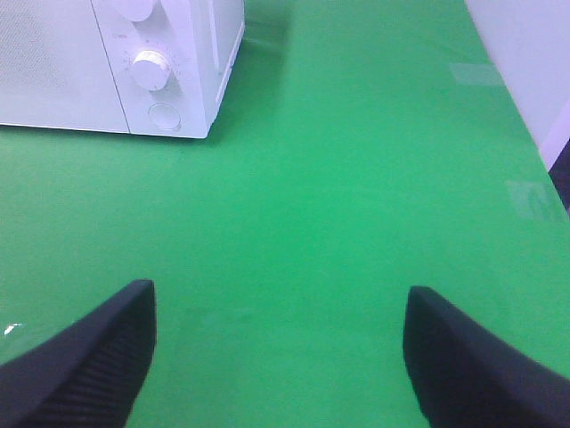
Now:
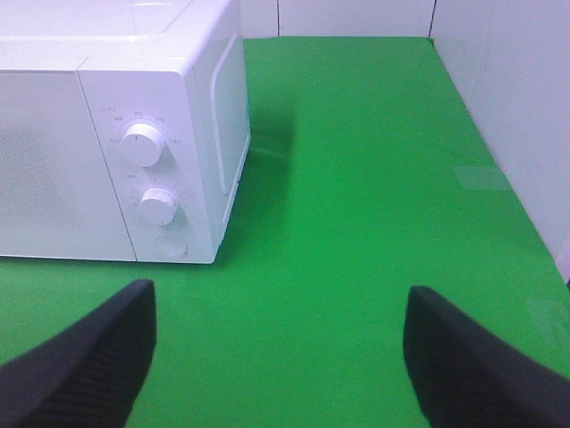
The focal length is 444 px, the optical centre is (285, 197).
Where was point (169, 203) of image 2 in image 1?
[162, 66]
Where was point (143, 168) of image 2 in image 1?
[135, 26]
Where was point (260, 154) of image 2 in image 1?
[254, 44]
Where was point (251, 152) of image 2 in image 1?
[245, 41]
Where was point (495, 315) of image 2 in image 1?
[476, 193]
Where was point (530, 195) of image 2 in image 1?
[521, 89]
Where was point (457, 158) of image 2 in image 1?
[453, 55]
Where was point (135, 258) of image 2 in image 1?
[128, 129]
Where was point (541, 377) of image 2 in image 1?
on the gripper
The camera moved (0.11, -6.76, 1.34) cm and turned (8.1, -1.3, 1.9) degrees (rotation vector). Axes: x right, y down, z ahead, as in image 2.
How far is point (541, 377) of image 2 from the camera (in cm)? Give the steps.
Match in image 1: it moves with the camera, so can't triangulate
Depth by eye ≈ 7.9 cm
